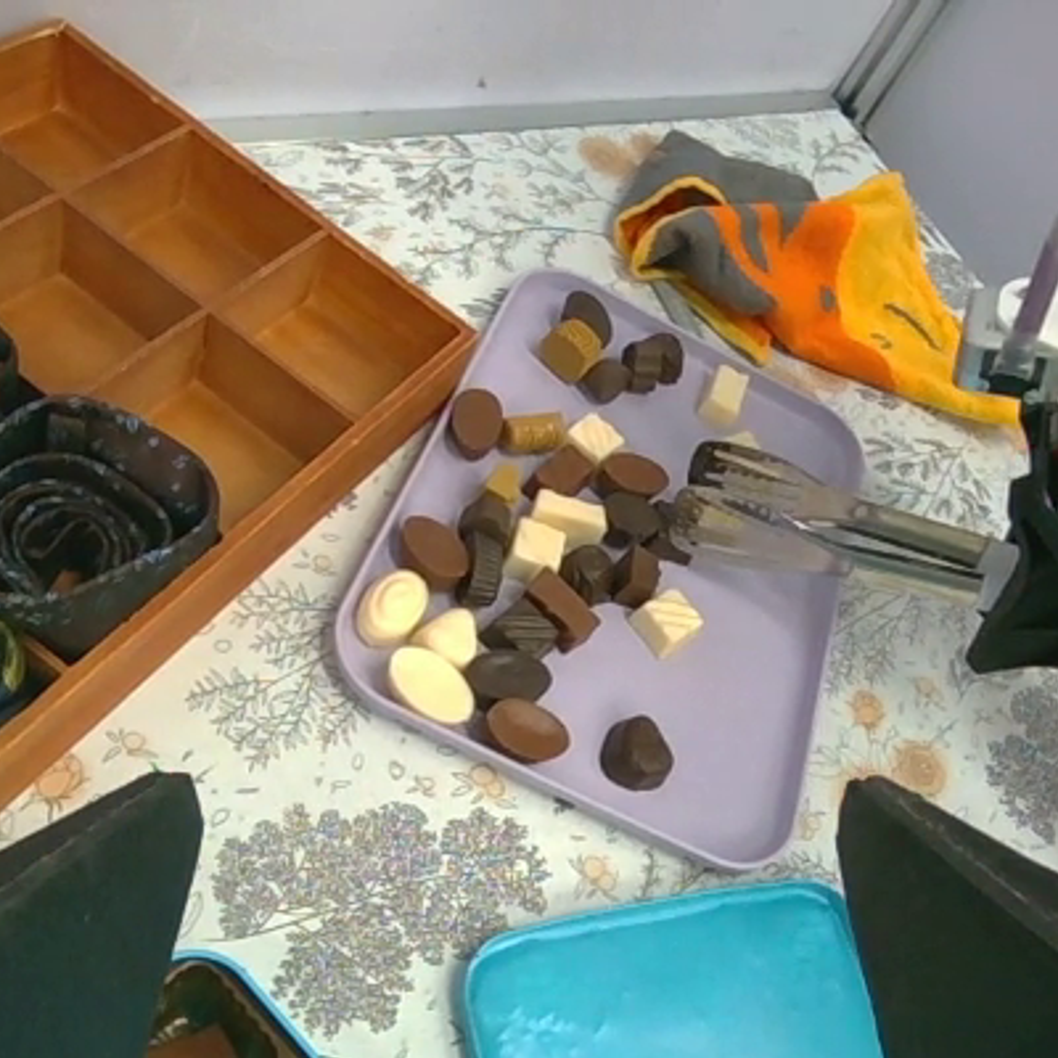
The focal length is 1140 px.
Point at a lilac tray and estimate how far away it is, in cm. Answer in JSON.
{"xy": [728, 699], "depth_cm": 53.7}
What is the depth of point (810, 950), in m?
0.48
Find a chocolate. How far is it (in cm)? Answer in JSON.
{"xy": [525, 728], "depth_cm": 46.8}
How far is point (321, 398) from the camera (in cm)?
48.3
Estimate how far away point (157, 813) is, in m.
0.13
